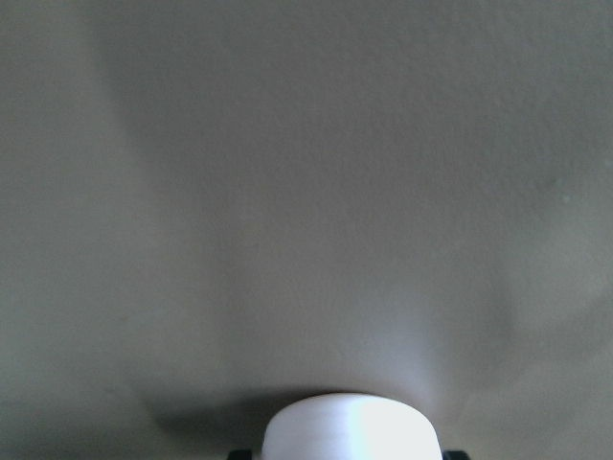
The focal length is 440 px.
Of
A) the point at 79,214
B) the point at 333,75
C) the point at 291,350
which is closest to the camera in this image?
the point at 333,75

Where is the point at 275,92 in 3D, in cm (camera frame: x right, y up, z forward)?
(-0.5, 2.1, 6.9)

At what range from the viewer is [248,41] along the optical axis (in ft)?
0.211

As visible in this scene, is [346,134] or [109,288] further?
[109,288]

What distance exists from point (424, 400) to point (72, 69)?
0.128 meters

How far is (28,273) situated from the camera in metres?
0.107

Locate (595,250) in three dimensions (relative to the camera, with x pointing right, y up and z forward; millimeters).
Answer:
(58, -4, 89)

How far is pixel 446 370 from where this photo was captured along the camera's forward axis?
0.125 m

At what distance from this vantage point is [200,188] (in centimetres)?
8.4

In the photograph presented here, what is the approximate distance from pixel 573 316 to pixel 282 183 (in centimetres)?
7.7

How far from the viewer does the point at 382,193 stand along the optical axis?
0.082m

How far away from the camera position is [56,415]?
0.169 metres

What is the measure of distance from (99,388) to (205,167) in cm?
10.8

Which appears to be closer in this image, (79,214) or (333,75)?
(333,75)

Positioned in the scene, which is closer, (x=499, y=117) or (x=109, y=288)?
(x=499, y=117)

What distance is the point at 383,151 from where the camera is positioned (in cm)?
7.6

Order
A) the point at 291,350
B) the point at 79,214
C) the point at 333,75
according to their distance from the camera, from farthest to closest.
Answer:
the point at 291,350 → the point at 79,214 → the point at 333,75

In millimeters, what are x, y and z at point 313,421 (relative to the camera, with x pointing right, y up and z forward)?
(2, -55, 126)

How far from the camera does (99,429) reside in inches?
6.96

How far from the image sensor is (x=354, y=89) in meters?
0.068

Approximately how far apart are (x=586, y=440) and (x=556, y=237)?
10.9 cm

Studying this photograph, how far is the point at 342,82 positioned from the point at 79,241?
0.223 feet

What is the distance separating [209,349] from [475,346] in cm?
7.3
